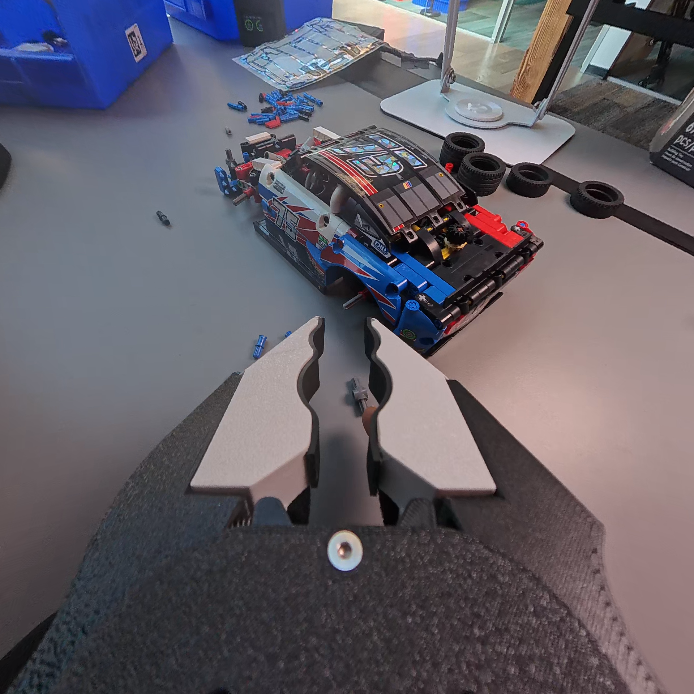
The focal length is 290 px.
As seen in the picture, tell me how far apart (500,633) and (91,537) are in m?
0.174

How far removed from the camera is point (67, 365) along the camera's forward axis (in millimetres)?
179

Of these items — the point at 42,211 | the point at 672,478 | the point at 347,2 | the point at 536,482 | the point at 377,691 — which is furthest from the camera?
the point at 347,2

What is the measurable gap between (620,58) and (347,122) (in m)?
3.926

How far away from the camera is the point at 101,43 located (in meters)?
0.330

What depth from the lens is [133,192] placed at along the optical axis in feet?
0.893

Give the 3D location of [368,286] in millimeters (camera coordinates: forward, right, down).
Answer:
(173, 13, -36)

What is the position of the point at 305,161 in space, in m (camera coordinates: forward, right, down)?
(0.193, -0.027, -0.123)

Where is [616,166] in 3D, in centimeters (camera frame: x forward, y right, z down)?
(34.1, 31.6, -21.2)

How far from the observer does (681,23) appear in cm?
95.0

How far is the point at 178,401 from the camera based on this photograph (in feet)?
0.557

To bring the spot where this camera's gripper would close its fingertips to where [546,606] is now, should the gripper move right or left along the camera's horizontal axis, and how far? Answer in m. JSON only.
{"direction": "right", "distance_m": 0.030}

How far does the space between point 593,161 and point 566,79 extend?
334.1 centimetres

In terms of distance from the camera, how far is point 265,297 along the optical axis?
215 mm

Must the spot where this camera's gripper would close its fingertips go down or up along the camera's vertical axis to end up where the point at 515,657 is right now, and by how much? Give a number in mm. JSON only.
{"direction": "down", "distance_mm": 56}

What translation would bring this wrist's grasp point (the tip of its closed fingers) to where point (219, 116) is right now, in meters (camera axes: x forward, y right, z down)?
(0.207, -0.158, -0.270)

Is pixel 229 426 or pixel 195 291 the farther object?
pixel 195 291

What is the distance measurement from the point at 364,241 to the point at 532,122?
366mm

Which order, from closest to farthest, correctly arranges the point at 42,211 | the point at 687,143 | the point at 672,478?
the point at 672,478
the point at 42,211
the point at 687,143

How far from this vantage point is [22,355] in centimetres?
18.1

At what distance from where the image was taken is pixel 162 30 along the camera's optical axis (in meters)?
0.432

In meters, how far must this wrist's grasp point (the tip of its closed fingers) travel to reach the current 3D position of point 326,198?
0.117

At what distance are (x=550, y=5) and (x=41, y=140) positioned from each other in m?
2.638

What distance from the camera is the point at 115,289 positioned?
211 millimetres

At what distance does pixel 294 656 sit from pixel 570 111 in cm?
320.8

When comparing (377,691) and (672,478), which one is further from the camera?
(672,478)

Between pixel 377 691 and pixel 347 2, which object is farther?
pixel 347 2
